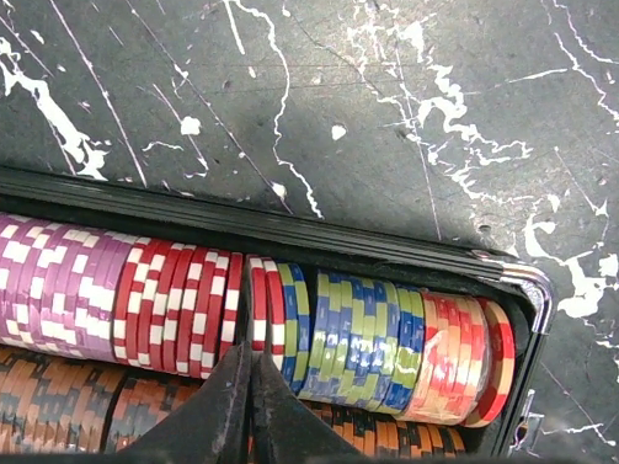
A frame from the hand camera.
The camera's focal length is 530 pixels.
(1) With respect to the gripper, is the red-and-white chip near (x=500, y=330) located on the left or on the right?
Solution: right
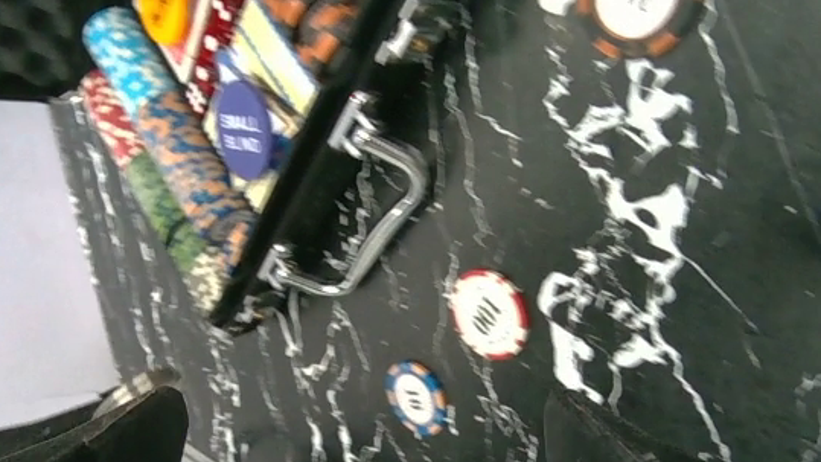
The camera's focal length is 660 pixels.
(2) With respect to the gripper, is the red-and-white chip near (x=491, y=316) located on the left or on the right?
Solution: right
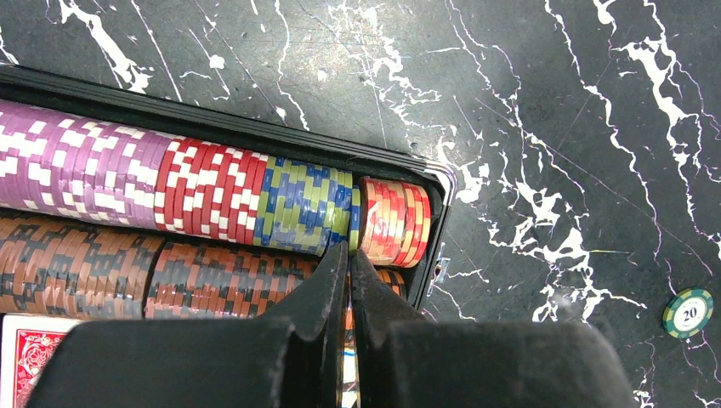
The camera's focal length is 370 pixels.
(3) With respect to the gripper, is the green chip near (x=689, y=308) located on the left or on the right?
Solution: right
